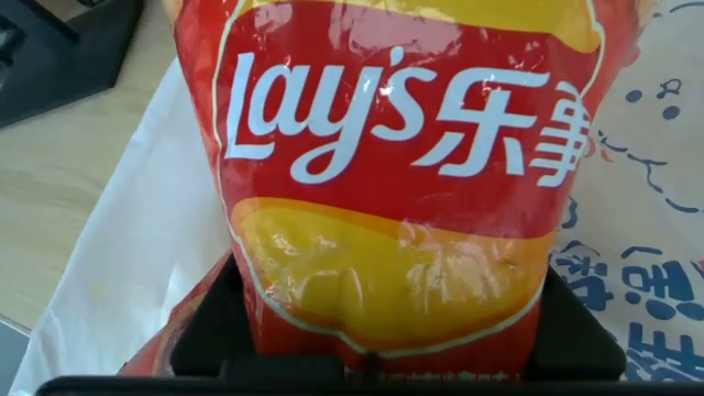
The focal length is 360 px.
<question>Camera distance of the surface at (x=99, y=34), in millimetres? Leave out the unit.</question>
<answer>431</answer>
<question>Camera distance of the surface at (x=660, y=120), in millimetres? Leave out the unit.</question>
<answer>167</answer>
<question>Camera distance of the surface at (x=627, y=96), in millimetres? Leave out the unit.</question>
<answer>177</answer>
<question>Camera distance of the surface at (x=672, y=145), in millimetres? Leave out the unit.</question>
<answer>159</answer>
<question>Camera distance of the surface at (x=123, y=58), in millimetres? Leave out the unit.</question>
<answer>414</answer>
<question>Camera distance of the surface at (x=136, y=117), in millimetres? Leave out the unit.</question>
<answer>363</answer>
